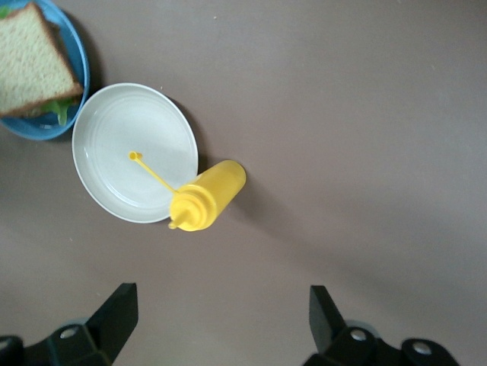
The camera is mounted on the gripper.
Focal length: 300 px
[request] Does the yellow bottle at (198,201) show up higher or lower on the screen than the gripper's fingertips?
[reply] higher
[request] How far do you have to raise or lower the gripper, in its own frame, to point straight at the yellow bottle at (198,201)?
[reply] 3.1 cm up
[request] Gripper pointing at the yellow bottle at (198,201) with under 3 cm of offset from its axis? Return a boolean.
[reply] false
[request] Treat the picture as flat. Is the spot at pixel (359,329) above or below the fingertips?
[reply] below
